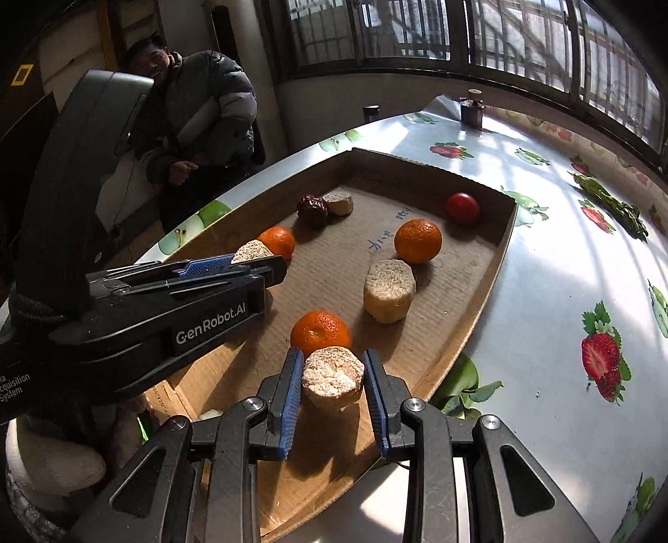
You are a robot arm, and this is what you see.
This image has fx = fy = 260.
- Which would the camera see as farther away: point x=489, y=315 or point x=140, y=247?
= point x=140, y=247
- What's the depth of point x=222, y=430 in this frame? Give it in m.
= 0.062
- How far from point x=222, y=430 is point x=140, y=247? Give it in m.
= 1.624
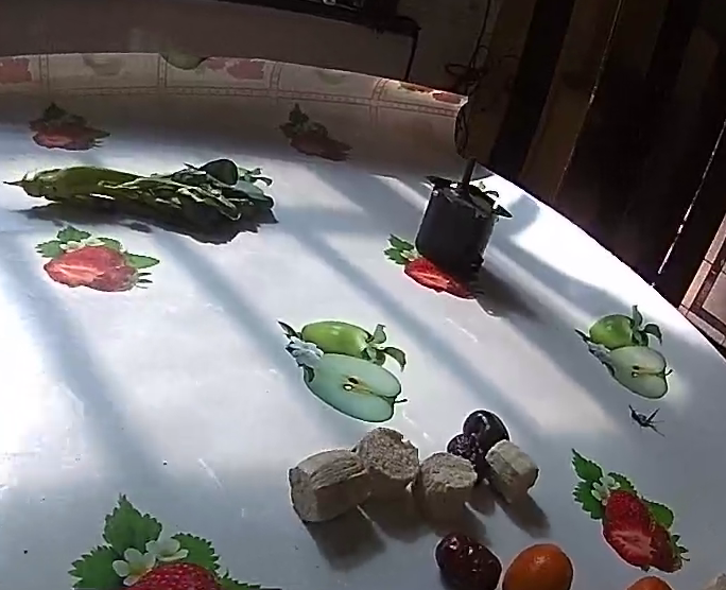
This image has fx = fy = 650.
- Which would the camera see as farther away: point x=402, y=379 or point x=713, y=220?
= point x=713, y=220
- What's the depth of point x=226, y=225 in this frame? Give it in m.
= 0.487
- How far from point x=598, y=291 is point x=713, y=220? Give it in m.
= 2.210
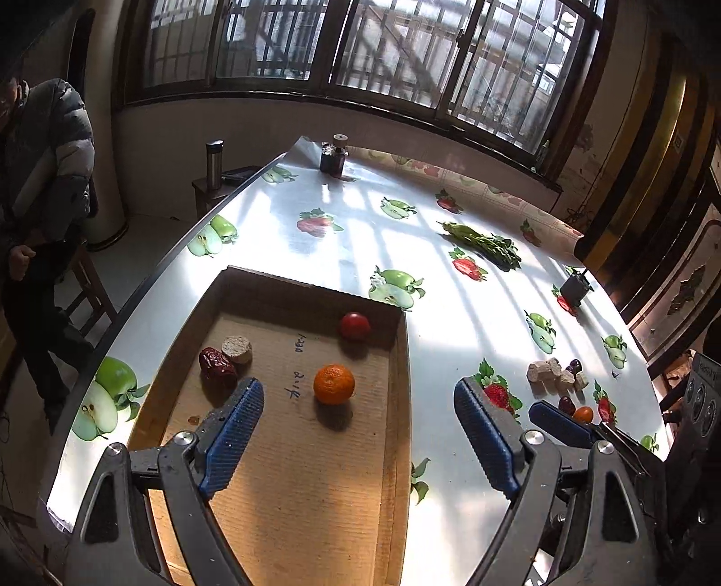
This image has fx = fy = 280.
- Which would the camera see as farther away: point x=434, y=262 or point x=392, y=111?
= point x=392, y=111
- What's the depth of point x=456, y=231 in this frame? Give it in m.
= 0.503
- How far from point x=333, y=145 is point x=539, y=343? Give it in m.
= 0.576
